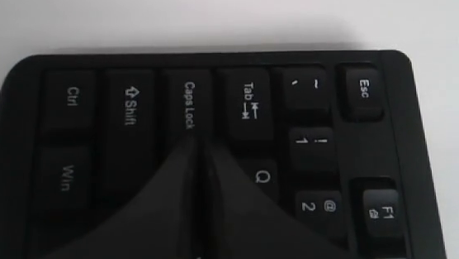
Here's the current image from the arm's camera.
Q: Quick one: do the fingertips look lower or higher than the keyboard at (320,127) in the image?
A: lower
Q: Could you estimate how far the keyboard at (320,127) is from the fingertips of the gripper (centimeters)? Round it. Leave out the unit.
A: 4
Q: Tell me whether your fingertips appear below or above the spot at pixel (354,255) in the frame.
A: above
